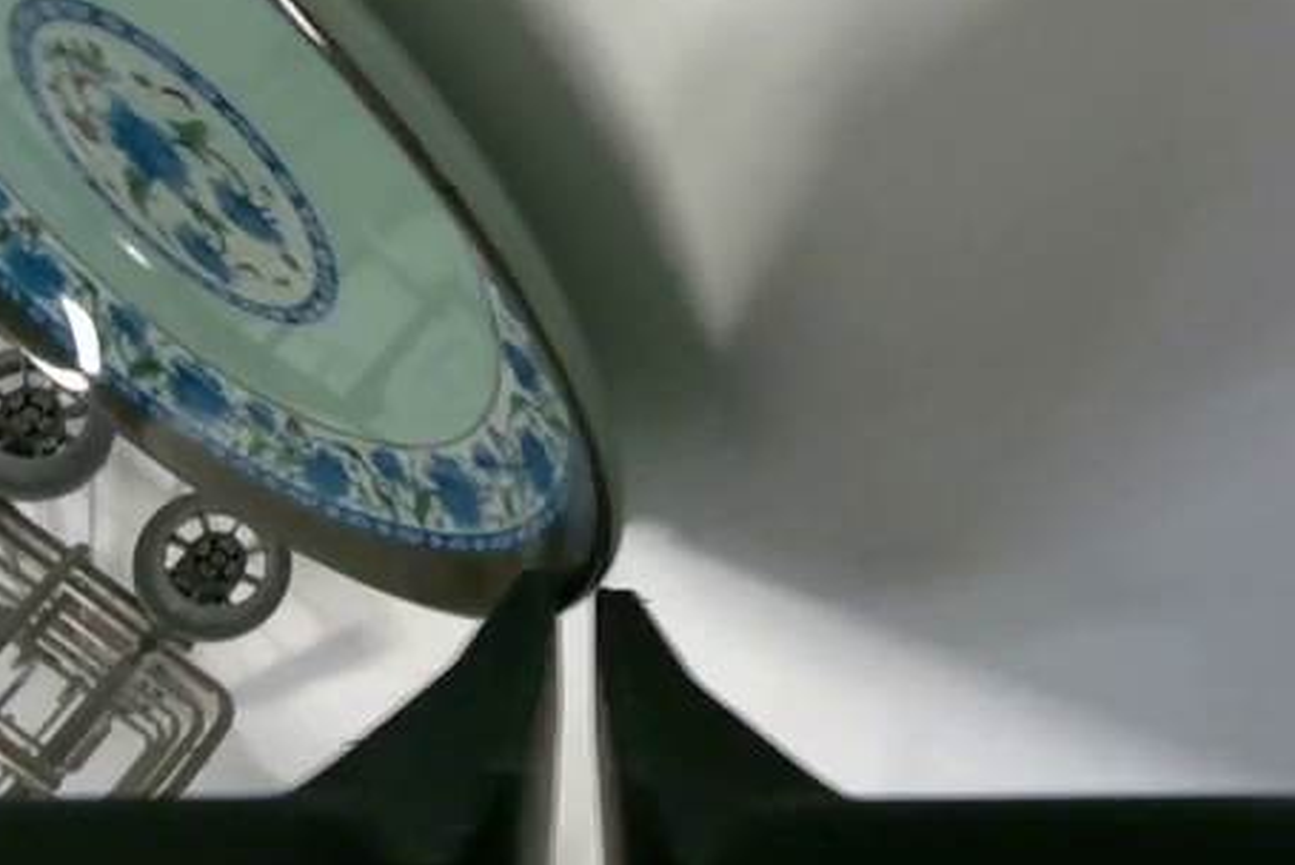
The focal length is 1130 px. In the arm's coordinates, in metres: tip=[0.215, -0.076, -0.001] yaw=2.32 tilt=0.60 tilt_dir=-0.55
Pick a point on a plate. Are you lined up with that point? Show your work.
Plate: at (84, 95)
Spot straight below the gripper: (593, 578)
Offset right in the picture ≈ -0.082 m
Offset up in the picture ≈ 0.039 m
Picture right, in the arm's axes = (cos(yaw), sin(yaw)) = (cos(2.32), sin(2.32)) = (-0.681, 0.732)
Picture up, in the arm's axes = (-sin(yaw), cos(yaw)) = (-0.732, -0.681)
Move = offset right × picture right + offset up × picture up = -0.082 × (-0.681, 0.732) + 0.039 × (-0.732, -0.681) = (0.027, -0.087) m
Goal = tip + move = (0.215, -0.076) + (0.027, -0.087) = (0.242, -0.163) m
Distance to move = √(0.027² + (-0.087)²) = 0.091 m
Lined up (within 0.02 m)? 0.091 ≥ 0.02, so no
